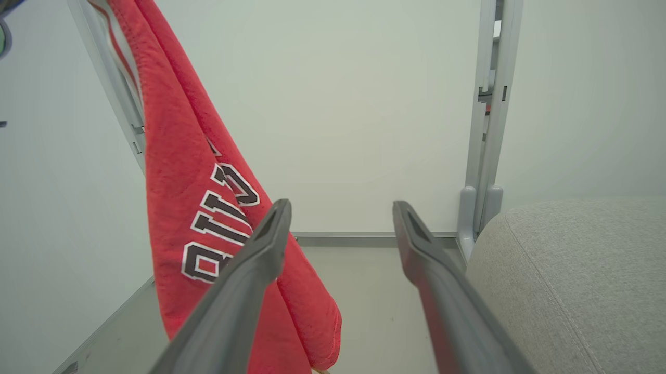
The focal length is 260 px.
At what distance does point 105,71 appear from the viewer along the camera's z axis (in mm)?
602

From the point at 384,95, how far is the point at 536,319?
1.689 ft

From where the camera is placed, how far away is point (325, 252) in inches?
33.61

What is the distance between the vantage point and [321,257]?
832mm

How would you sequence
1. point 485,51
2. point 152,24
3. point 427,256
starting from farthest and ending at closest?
1. point 485,51
2. point 152,24
3. point 427,256

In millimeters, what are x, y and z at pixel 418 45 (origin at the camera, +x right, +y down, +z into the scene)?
(186, -314, 560)

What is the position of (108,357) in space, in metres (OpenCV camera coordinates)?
(-0.563, 0.427, 0.599)

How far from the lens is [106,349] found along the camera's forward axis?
619 millimetres

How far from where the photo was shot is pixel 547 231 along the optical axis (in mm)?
337

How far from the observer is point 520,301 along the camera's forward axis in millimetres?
299

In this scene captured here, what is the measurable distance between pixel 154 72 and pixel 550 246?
1.419 ft

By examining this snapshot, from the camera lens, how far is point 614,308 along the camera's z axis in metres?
0.23

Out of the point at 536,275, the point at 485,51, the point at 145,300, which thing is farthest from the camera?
the point at 145,300

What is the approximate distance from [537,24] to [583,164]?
1.145 feet

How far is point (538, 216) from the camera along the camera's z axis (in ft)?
1.22

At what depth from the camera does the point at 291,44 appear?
1.973 ft

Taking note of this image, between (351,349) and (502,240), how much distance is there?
1.274 feet

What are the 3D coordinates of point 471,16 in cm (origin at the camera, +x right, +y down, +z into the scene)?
(28.5, -35.5, 51.9)

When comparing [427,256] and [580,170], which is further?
[580,170]

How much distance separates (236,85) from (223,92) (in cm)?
4.3

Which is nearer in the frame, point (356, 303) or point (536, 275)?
point (536, 275)

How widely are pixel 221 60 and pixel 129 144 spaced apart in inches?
13.09

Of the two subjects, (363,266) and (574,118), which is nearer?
(574,118)
